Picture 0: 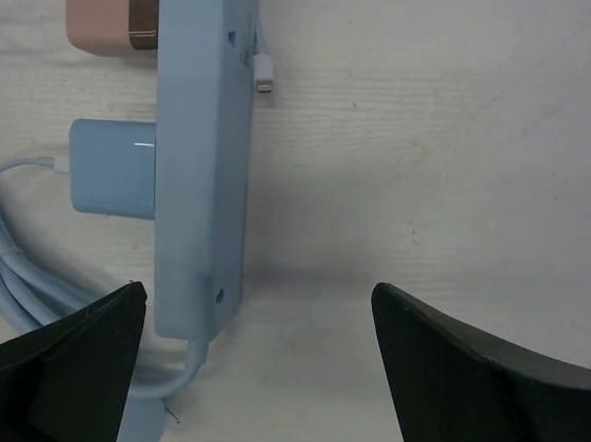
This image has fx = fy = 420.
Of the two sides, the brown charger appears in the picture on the left.
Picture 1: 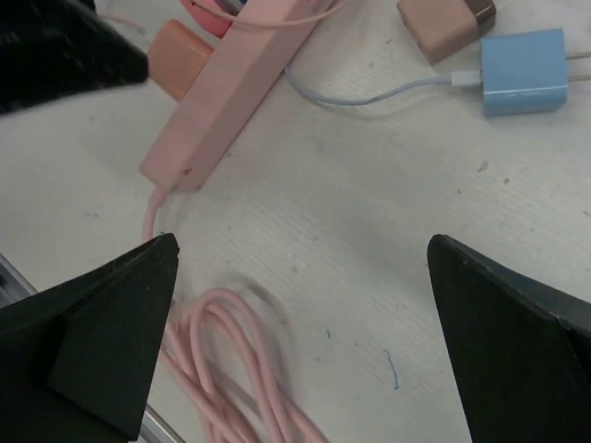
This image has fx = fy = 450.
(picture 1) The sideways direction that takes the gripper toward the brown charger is right.
